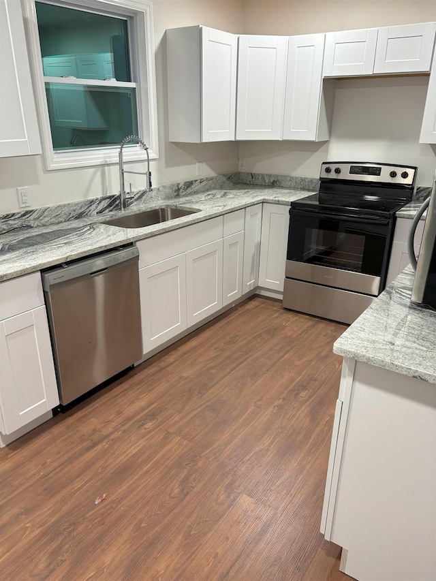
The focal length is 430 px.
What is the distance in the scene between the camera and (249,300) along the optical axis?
3.93 metres

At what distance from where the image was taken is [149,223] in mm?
3270

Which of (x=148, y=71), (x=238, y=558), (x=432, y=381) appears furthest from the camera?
(x=148, y=71)

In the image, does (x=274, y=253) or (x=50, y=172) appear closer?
(x=50, y=172)

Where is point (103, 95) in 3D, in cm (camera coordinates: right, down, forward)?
(-80, -136, 302)

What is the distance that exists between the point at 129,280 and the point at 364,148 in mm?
2405

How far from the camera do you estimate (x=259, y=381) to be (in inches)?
106

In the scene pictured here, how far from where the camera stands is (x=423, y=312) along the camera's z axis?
4.84 feet

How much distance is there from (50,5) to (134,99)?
2.64ft

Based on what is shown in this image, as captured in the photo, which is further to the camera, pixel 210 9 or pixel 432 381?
pixel 210 9

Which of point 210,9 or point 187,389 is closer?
point 187,389

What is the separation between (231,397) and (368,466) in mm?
1244

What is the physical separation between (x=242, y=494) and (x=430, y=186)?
281cm

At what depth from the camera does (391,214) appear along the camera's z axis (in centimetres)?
303

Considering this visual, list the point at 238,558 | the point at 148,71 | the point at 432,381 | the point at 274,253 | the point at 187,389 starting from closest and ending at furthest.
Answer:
the point at 432,381
the point at 238,558
the point at 187,389
the point at 148,71
the point at 274,253

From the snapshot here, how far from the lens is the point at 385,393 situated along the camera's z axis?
127 cm

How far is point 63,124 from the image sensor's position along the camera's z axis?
9.08 ft

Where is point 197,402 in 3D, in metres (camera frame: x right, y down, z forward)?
(-0.12, 0.65, 2.49)

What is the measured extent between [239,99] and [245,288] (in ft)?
5.10

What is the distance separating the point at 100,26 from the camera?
290 cm

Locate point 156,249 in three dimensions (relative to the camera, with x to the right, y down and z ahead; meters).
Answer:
(-0.38, -0.25, 2.67)

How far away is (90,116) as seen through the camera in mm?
2951

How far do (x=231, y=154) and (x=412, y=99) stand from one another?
1635 millimetres
